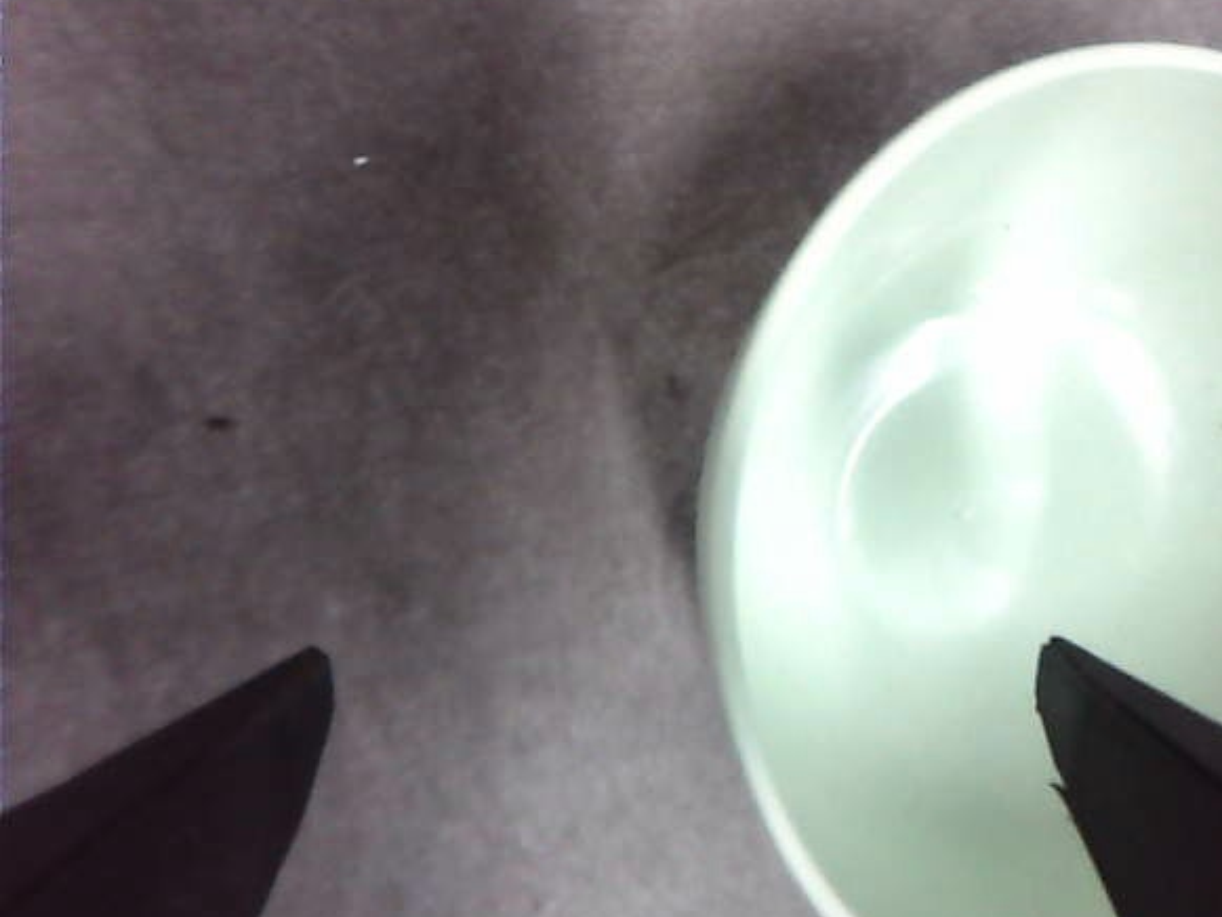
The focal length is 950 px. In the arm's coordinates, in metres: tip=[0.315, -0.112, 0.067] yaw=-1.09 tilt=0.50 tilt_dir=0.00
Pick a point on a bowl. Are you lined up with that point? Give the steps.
Bowl: pixel (1031, 409)
Where the gripper would land: (696, 670)
Error right in the image ~ 0.074 m
Error up in the image ~ 0.039 m
Image right, in the arm's axes = (cos(yaw), sin(yaw)) = (cos(-1.09), sin(-1.09)) = (0.462, -0.887)
Image up, in the arm's axes = (-sin(yaw), cos(yaw)) = (0.887, 0.462)
Move = error right * image right + error up * image up = 0.074 * (0.462, -0.887) + 0.039 * (0.887, 0.462) = (0.069, -0.048) m
Goal = tip + move = (0.315, -0.112) + (0.069, -0.048) = (0.384, -0.160) m
Distance to move = sqrt(0.069**2 + (-0.048)**2) = 0.084 m
Lined up (within 0.02 m)? 0.084 >= 0.02, so no
